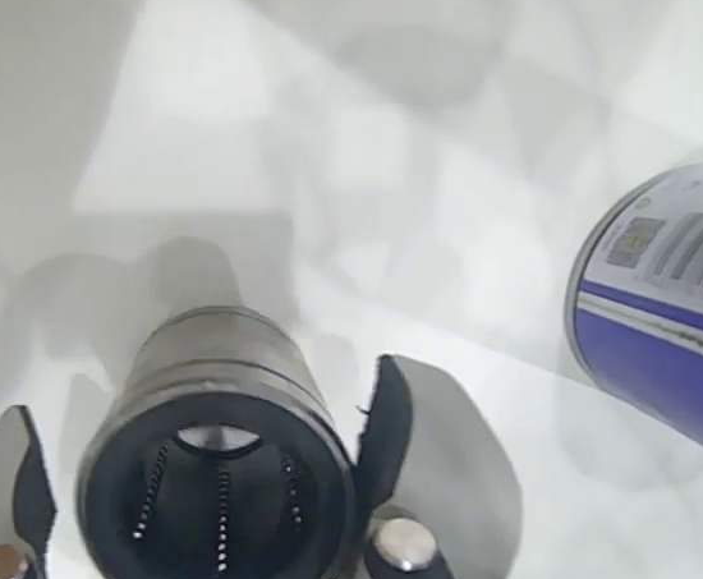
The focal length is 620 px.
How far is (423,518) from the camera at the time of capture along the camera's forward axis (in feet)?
0.306

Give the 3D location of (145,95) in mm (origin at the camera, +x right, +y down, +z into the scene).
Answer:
(-51, -48, 152)

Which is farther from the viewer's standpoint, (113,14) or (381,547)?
(113,14)

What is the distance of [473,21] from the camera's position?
0.165 meters

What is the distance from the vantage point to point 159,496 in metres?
0.116

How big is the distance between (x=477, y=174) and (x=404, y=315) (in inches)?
1.56

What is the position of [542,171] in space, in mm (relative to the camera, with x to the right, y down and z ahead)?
(47, -29, 175)

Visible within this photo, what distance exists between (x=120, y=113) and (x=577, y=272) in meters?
0.126

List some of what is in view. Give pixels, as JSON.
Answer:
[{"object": "dark metal cylinder", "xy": [219, 495]}]

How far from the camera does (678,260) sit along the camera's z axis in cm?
14.9

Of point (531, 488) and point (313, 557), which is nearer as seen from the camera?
point (313, 557)

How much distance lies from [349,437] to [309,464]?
0.262ft

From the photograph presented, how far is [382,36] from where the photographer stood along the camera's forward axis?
162 millimetres

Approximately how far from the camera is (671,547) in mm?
207

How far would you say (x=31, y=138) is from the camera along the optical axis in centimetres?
14.8

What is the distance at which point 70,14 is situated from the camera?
0.146 m

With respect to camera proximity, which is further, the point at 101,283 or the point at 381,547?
the point at 101,283

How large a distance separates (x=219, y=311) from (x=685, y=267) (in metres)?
0.106
